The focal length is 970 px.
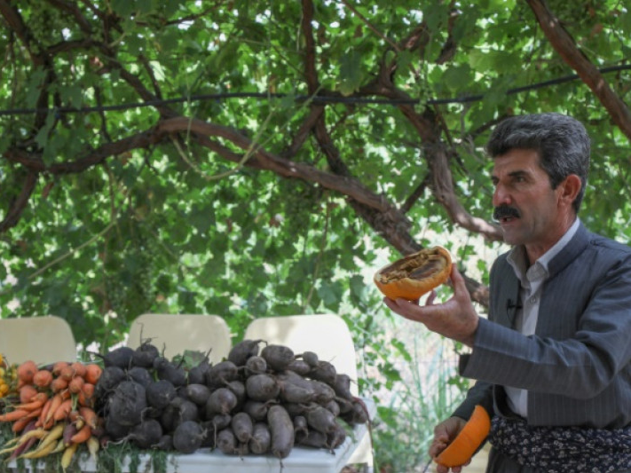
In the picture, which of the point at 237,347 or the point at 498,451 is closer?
the point at 498,451

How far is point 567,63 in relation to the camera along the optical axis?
3573 mm

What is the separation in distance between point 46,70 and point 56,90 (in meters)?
0.13

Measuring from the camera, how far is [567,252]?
193cm

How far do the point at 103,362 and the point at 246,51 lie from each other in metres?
1.85

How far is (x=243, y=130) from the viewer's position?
4126mm

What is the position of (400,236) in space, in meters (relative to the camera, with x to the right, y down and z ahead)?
(0.35, 0.00, 4.00)

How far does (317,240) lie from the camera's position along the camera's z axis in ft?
14.3

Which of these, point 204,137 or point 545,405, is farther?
point 204,137

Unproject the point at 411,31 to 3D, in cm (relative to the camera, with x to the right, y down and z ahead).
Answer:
(38, -82, 389)

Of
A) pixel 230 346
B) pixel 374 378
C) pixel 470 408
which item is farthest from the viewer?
pixel 374 378

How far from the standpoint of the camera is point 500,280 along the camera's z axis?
7.09ft

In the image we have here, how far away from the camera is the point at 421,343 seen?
5.64 metres

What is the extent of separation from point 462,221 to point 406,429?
1.36 metres

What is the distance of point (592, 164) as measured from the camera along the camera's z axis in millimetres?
4015

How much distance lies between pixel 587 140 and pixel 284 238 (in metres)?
2.55

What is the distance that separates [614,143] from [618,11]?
0.59 m

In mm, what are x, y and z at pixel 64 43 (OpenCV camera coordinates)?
(-1091, -837, 4191)

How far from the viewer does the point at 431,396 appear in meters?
4.81

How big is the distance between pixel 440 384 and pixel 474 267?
91 centimetres

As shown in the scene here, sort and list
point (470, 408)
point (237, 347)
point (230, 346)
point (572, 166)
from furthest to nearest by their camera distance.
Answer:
point (230, 346) > point (237, 347) > point (470, 408) > point (572, 166)

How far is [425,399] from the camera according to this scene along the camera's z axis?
5005mm
